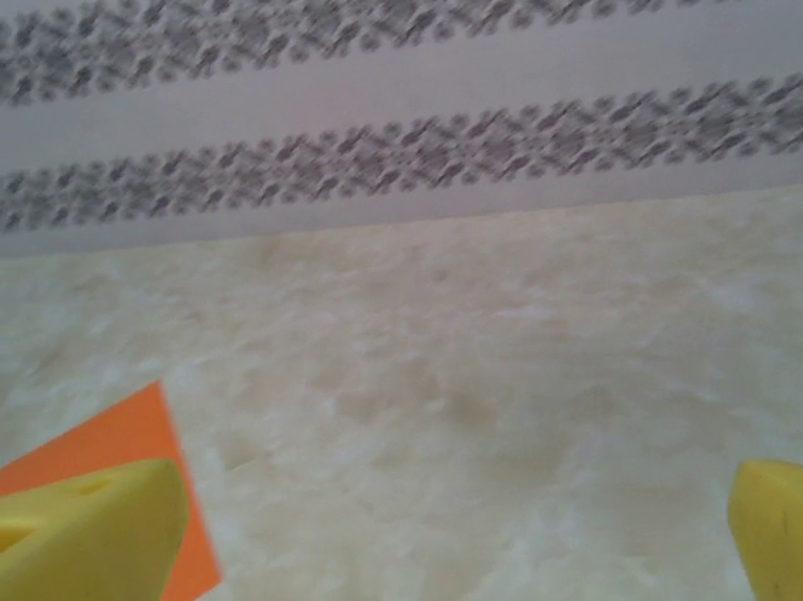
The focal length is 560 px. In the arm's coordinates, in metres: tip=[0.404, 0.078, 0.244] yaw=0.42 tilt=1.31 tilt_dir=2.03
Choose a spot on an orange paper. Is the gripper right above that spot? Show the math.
Orange paper: pixel (134, 431)
Spot straight below the gripper: below the picture
Gap right in the picture ~ -0.269 m
Gap up in the picture ~ 0.186 m
Picture right, in the arm's axes = (cos(yaw), sin(yaw)) = (cos(0.42), sin(0.42)) = (0.913, 0.408)
Picture up, in the arm's axes = (-sin(yaw), cos(yaw)) = (-0.408, 0.913)
Move = gap right * picture right + gap up * picture up = -0.269 * (0.913, 0.408) + 0.186 * (-0.408, 0.913) = (-0.321, 0.060) m
Goal = tip + move = (0.404, 0.078) + (-0.321, 0.060) = (0.083, 0.138) m
Length of the move = sqrt((-0.321)**2 + 0.060**2) = 0.327 m
Lined up (within 0.02 m)? 0.327 >= 0.02, so no
